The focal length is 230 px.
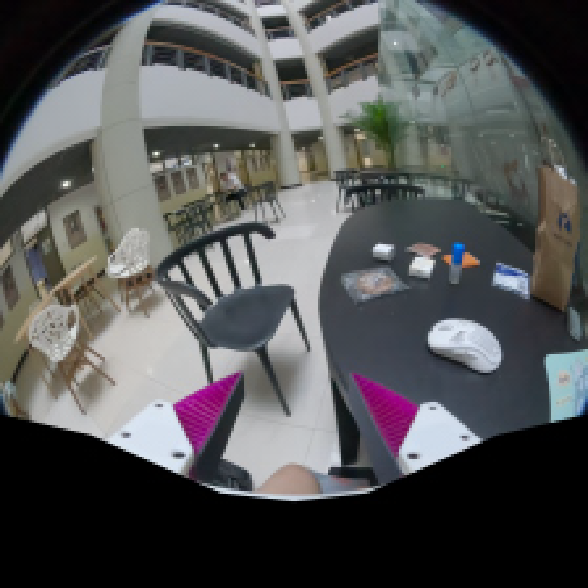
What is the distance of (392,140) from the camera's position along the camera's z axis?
337.2 cm

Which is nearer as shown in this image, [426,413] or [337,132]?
[426,413]

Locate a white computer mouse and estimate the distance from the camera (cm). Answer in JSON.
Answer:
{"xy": [465, 342], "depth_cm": 22.5}

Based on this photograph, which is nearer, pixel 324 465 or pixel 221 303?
pixel 324 465

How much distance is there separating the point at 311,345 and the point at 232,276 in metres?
0.669

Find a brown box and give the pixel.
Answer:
(555,206)

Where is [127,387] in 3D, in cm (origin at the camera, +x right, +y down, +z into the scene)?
(-131.2, 73.8, 131.8)

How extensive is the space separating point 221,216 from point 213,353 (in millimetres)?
5091

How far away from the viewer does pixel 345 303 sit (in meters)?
0.405

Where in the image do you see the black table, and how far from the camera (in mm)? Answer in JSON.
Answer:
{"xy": [395, 321], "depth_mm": 336}

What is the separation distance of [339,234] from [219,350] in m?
1.223

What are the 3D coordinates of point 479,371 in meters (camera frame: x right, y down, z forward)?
(0.240, 0.102, 0.210)

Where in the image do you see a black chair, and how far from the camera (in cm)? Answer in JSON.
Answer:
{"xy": [237, 284], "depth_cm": 117.0}

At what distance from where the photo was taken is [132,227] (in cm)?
249.8

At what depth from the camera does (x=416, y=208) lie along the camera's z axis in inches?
35.85

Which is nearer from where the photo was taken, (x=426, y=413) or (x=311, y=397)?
(x=426, y=413)

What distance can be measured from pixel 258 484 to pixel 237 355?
0.887 meters

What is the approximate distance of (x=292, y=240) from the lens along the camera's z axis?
3.311 meters

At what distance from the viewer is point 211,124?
390.1 centimetres

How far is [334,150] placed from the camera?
21.912 ft

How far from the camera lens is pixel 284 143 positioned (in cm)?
678.6
